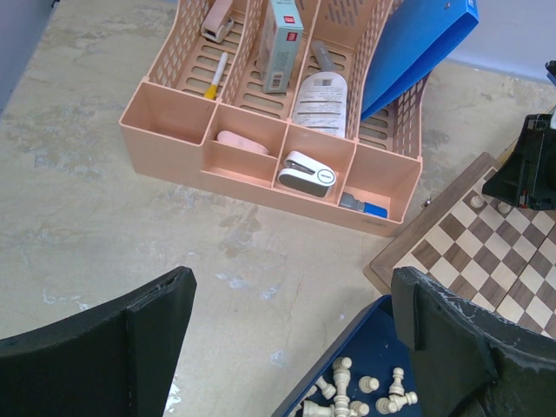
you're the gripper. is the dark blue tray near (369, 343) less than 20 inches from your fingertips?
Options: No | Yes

Yes

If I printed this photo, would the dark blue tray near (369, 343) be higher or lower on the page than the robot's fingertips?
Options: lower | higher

lower

